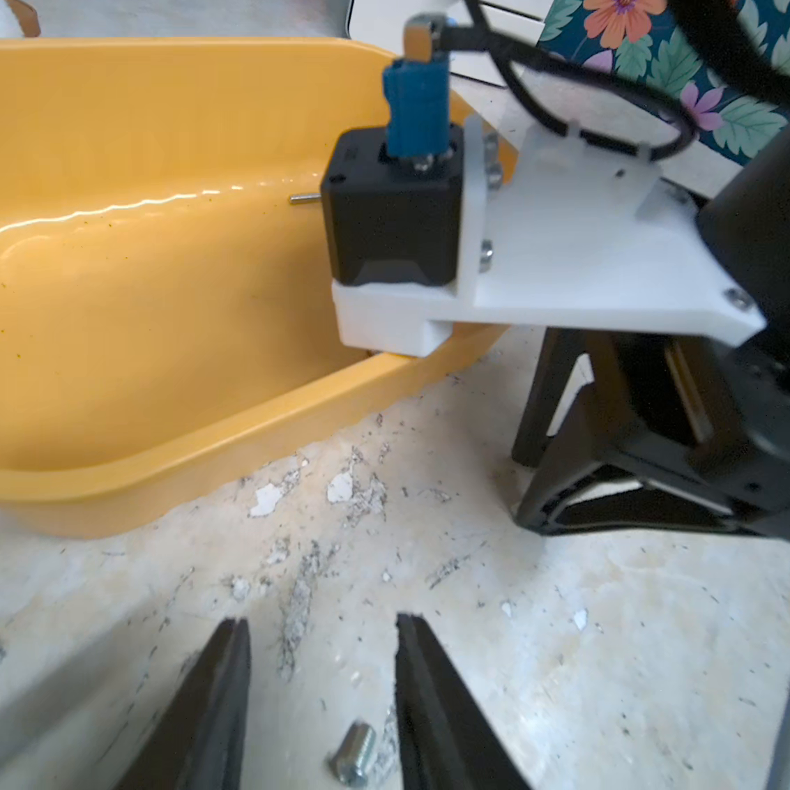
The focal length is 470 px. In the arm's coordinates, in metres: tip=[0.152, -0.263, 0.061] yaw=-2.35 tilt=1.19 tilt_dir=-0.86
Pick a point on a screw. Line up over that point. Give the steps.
Screw: pixel (348, 762)
Going straight down, the gripper lands at: (293, 686)
Error right in the image ≈ 0.016 m
Error up in the image ≈ -0.016 m
Image right, in the arm's axes = (cos(yaw), sin(yaw)) = (cos(-2.35), sin(-2.35)) = (-0.703, -0.711)
Image up, in the arm's axes = (-sin(yaw), cos(yaw)) = (0.711, -0.703)
Move = error right × image right + error up × image up = 0.016 × (-0.703, -0.711) + (-0.016) × (0.711, -0.703) = (-0.023, 0.000) m
New position = tip + move = (0.152, -0.263) + (-0.023, 0.000) = (0.129, -0.263) m
Length of the move = √((-0.023)² + 0.000²) = 0.023 m
Already lined up (within 0.02 m)? 0.023 ≥ 0.02, so no
